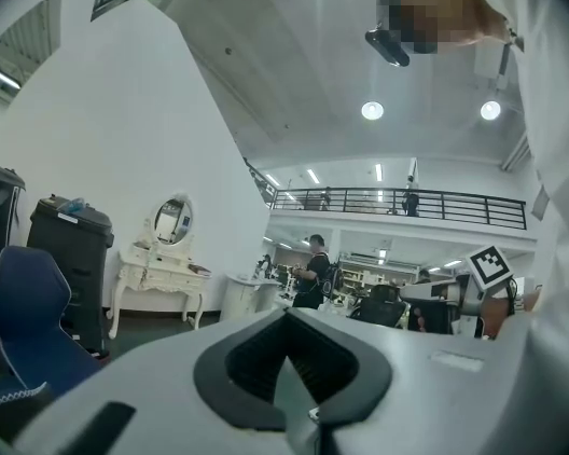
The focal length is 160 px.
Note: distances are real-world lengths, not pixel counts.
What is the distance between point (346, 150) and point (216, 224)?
4.682 m

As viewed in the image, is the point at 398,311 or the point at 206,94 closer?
the point at 398,311

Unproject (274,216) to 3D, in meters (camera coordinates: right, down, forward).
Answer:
(-0.320, -0.358, 5.094)

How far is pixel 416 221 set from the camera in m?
2.922

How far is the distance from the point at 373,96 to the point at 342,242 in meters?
4.046

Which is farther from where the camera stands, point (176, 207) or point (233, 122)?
point (233, 122)

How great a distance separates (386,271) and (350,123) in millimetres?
4516

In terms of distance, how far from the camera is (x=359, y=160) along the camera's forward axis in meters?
5.310

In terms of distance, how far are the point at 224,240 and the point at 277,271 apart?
14.937ft

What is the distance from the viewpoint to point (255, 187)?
8.977ft

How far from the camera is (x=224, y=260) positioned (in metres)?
2.328

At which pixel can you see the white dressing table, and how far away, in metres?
[162, 269], 1.269 metres

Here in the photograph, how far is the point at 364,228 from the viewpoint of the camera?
365.3cm

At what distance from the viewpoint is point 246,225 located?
8.659ft

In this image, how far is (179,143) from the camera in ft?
5.187

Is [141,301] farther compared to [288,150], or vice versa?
[288,150]

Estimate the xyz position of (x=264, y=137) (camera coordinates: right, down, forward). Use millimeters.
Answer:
(-697, -3275, 5484)

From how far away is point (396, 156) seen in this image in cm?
426.6
